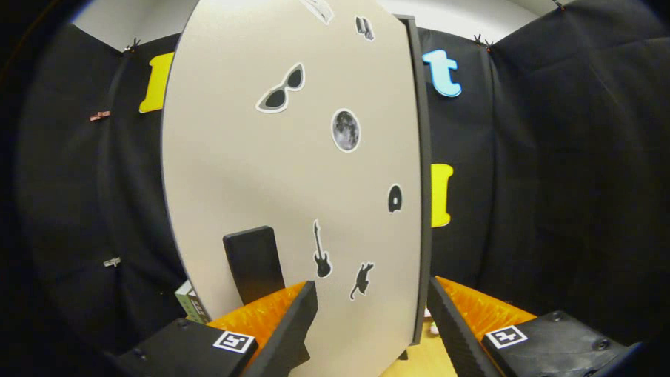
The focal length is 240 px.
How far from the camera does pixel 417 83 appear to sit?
341 millimetres

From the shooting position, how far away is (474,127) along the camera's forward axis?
3.466 feet

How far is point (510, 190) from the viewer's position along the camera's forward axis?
0.995m

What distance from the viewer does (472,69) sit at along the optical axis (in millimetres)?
1025

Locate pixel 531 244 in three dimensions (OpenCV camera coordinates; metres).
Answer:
(0.894, 0.314, 0.830)

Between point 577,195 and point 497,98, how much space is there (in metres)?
0.757

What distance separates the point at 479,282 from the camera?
114.6cm

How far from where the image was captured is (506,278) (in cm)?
96.8

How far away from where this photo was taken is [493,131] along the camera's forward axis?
1061 mm

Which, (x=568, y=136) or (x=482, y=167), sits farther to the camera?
(x=482, y=167)

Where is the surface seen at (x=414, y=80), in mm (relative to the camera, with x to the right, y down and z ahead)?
(123, -202, 343)

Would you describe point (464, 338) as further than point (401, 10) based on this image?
No

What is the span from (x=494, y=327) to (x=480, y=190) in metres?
1.227

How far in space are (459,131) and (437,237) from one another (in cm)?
62.2

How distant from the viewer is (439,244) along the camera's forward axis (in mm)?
1118

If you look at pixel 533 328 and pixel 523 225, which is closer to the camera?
pixel 533 328

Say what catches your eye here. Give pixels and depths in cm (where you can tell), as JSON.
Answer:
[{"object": "small green-and-white box", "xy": [191, 300], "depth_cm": 47.6}, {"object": "dark block-shaped handle", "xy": [253, 264]}, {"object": "cabinet door", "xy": [275, 164]}]

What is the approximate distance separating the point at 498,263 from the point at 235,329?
1357mm
